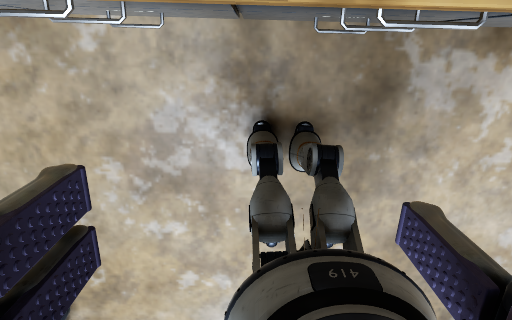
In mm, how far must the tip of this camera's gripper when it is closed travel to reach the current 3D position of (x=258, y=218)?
636

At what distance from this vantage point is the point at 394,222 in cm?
146.3

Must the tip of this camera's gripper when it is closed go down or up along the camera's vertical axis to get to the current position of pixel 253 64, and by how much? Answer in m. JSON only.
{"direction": "up", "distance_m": 0.379}

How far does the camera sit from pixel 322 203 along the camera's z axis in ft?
2.55

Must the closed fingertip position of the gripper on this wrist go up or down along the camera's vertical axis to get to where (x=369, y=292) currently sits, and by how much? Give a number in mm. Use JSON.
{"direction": "down", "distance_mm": 145}

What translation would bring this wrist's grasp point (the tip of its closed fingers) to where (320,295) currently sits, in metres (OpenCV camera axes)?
(0.085, 0.147, 0.283)

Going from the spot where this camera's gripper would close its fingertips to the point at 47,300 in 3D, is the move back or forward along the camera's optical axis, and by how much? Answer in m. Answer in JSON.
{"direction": "back", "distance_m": 0.029}

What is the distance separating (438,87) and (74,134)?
1434mm

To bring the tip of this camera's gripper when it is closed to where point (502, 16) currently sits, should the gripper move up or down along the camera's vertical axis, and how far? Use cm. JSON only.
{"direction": "up", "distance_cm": 32.2}

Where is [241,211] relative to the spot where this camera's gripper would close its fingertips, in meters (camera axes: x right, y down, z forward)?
(-0.060, 0.202, 1.305)

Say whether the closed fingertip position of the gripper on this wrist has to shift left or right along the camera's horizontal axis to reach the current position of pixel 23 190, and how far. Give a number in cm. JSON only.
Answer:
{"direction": "left", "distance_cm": 6.7}

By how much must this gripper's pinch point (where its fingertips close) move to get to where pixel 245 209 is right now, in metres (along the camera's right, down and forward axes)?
(-0.042, 0.193, 1.301)

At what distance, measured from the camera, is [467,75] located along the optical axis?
4.080ft

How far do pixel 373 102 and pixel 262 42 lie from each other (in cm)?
48.5

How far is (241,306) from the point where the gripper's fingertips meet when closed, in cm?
39.3

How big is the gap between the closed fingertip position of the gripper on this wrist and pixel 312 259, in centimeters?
38.9

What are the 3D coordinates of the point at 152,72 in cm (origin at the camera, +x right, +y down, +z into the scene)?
(-38.7, -32.7, 122.7)

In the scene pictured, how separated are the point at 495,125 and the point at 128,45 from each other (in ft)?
4.77

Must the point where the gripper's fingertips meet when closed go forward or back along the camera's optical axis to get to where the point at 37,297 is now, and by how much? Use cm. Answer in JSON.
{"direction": "back", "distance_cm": 3.4}

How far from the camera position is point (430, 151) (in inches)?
53.08
